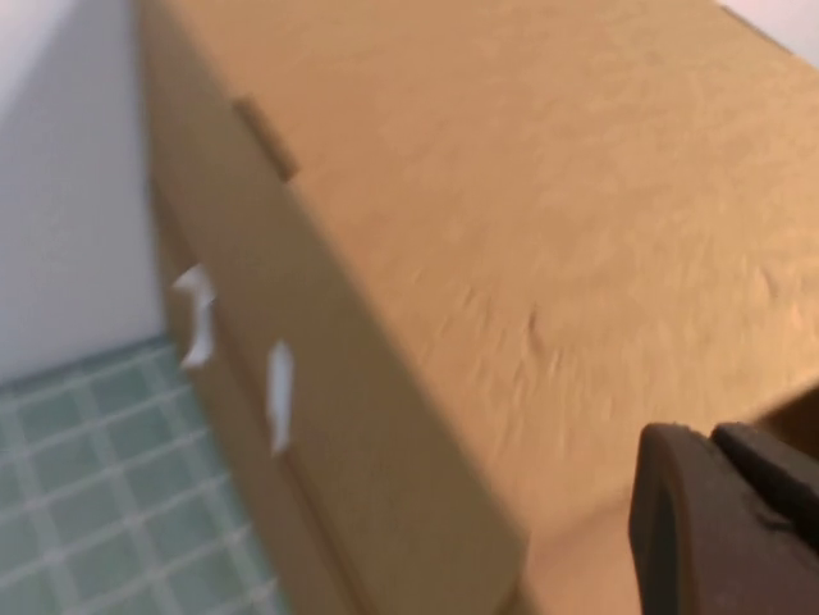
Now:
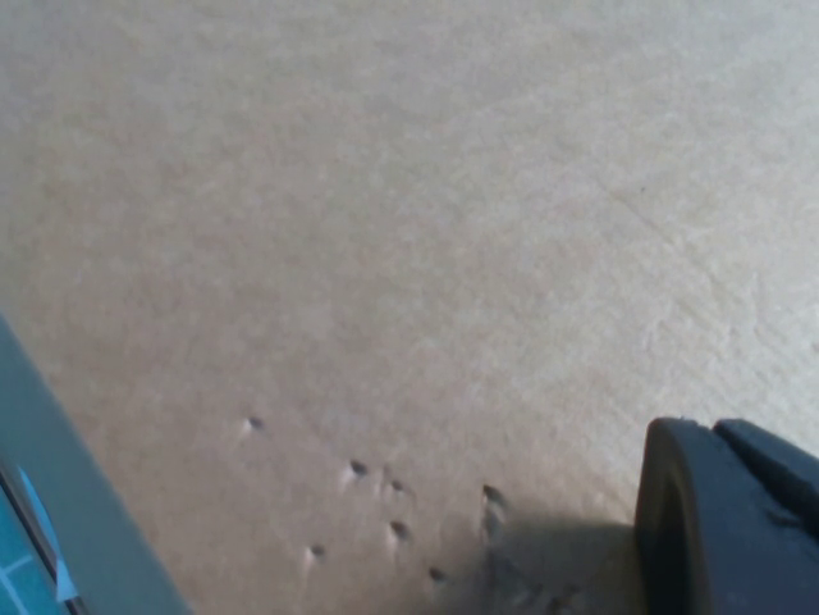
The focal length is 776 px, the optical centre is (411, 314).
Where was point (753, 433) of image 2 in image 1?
on the gripper
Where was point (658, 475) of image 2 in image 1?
on the gripper
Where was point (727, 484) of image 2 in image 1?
on the gripper
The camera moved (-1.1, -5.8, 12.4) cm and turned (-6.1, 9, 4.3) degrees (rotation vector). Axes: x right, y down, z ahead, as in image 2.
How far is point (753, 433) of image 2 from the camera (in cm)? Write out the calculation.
Match in image 1: it moves with the camera, so can't triangulate
Depth by eye ~ 11.0 cm
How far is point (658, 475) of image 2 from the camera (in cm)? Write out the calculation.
Match in image 1: it moves with the camera, so can't triangulate
Depth by eye ~ 10.7 cm
